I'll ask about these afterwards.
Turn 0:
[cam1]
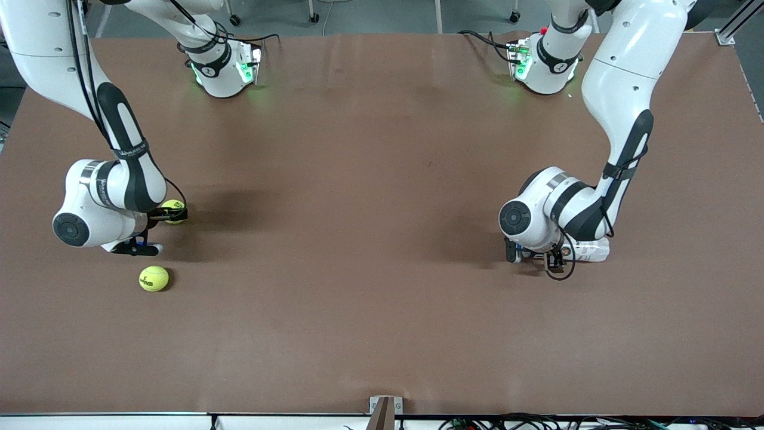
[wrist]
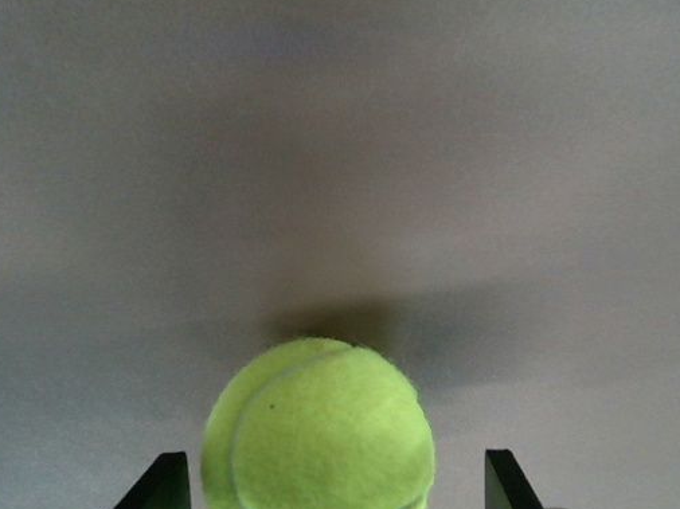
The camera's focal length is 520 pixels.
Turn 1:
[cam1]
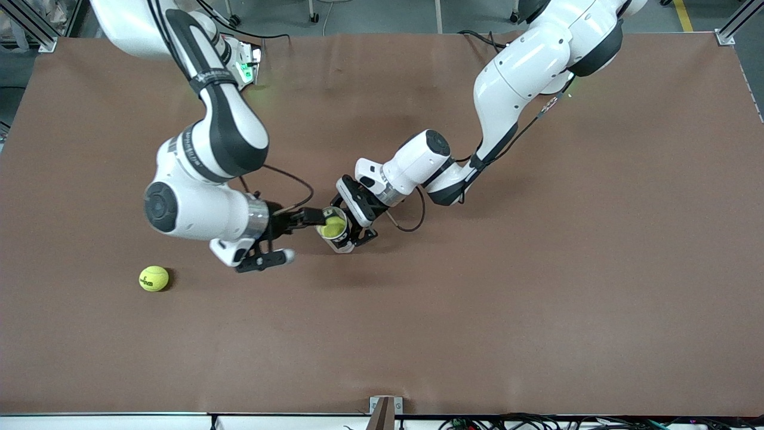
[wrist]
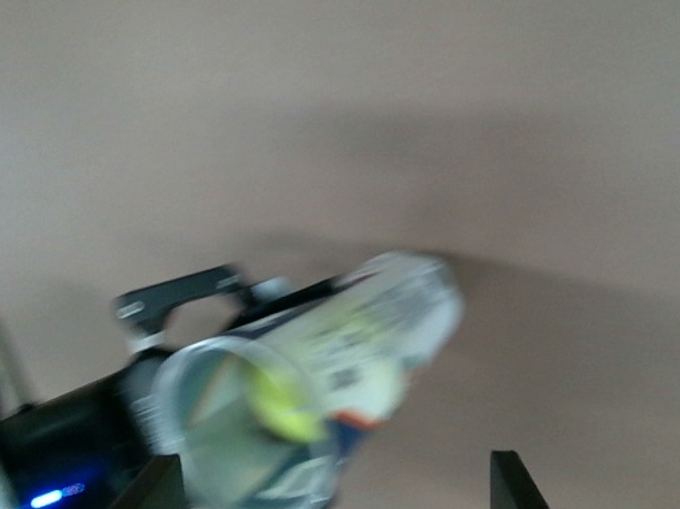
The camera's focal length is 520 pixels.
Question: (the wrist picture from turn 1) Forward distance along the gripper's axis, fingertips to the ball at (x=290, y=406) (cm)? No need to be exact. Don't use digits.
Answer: five centimetres

